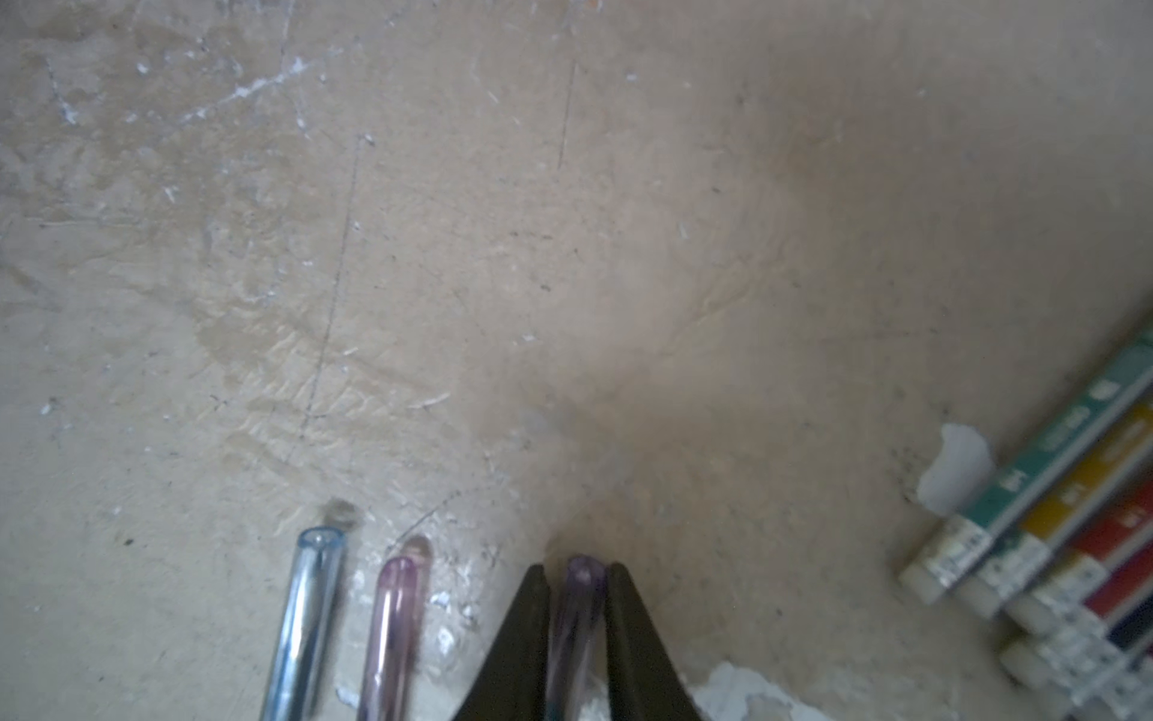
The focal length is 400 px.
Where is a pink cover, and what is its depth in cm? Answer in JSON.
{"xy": [393, 617], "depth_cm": 9.7}
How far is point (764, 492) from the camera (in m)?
0.097
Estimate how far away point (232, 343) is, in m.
0.104
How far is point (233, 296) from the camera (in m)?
0.105
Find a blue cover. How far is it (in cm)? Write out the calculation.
Position in the image: (308, 599)
Edge pixels: (282, 621), (329, 630)
Size in the image = sqrt((329 - 282)**2 + (630 - 621)**2) = 48 px
True size ~ 1.1 cm
Depth = focal length * true size / size in the image = 400 * 1.1 / 48 = 9.2 cm
